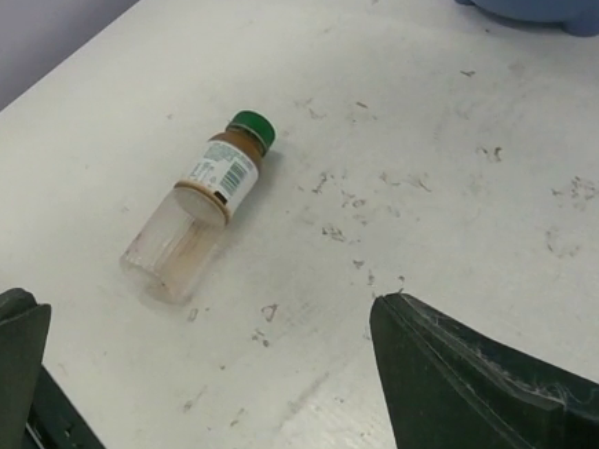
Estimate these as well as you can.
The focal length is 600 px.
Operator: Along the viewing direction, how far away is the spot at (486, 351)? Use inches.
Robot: 4.2
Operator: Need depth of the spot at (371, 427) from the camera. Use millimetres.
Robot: 367
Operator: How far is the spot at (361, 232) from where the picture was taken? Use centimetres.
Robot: 45.7
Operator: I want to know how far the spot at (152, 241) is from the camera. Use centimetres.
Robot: 45.3
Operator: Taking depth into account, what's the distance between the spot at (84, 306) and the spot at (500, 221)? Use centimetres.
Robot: 32.5
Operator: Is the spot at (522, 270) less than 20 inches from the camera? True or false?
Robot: True
